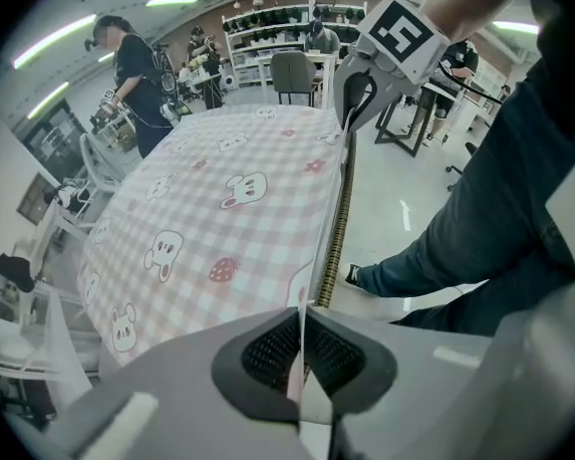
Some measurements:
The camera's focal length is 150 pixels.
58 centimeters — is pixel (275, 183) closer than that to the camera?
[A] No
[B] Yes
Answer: B
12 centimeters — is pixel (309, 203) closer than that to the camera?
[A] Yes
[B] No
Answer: B
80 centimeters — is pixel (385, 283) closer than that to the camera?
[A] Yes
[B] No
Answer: A
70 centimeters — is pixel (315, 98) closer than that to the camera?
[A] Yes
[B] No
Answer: B
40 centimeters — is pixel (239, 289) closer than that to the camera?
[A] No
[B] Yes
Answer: B
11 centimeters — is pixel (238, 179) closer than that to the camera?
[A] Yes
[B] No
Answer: B
